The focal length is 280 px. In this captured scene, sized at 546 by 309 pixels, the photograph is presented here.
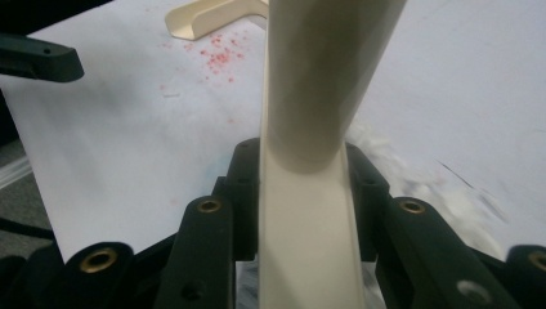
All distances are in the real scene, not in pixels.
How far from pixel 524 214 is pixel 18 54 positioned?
27.8 centimetres

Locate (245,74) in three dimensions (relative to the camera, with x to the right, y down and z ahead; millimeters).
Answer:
(-23, -68, 237)

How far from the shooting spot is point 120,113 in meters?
0.22

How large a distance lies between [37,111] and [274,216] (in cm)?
25.4

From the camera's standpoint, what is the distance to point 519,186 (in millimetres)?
163

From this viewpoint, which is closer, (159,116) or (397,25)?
(159,116)

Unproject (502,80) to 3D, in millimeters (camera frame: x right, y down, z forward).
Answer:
(176, -56, 212)

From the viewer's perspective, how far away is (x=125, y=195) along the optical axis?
0.18 metres

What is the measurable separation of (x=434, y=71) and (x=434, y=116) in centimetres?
5.0

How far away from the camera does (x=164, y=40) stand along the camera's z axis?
0.903 feet

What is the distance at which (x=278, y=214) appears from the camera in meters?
0.08

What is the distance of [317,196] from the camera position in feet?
0.27

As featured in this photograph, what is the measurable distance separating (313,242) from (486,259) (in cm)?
4.0

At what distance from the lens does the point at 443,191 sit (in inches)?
6.48

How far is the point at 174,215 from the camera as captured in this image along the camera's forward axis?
16.9 centimetres

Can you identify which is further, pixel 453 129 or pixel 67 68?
pixel 453 129

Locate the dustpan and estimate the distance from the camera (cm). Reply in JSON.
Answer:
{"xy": [213, 14], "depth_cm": 26.5}

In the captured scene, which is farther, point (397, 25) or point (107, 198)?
point (397, 25)
